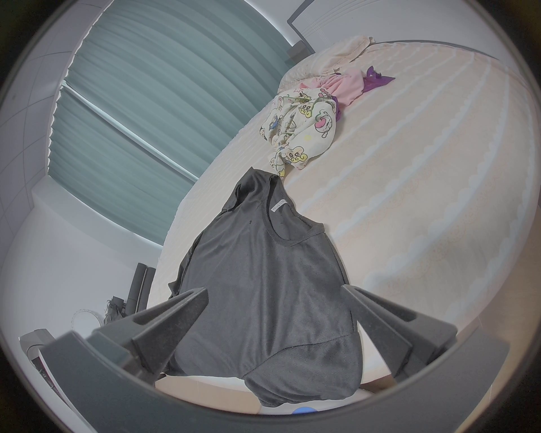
Checking: how far is the spot at [312, 116] from my camera right now? Tell me briefly. Maybe 0.266 m.
From the spot at [232, 229], how far is the spot at [312, 116]? Tell me briefly. Estimated: 0.321 m.
How far away does the spot at [244, 253] sit from the point where this was shot? Tell me briefly. The depth is 0.289 m.
